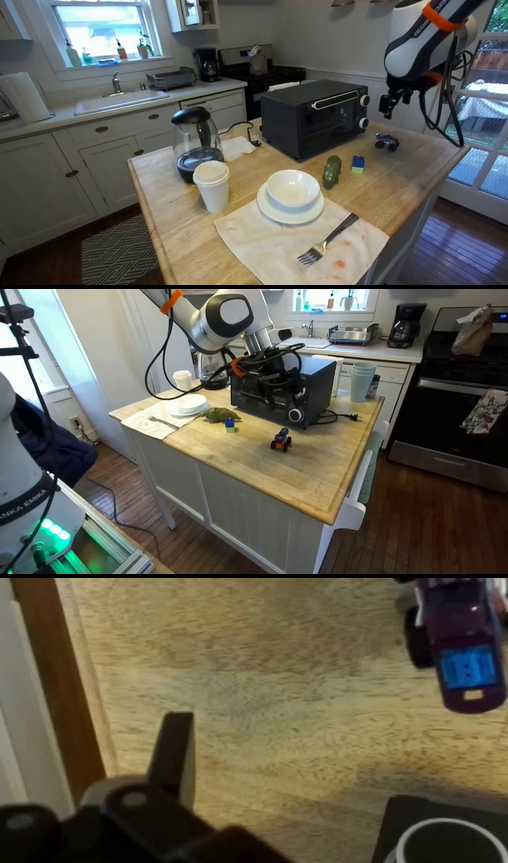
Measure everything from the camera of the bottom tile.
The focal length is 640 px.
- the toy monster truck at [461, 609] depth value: 0.23m.
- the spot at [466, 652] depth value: 0.24m.
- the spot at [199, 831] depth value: 0.11m.
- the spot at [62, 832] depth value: 0.11m.
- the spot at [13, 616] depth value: 1.57m.
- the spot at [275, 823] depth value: 0.38m.
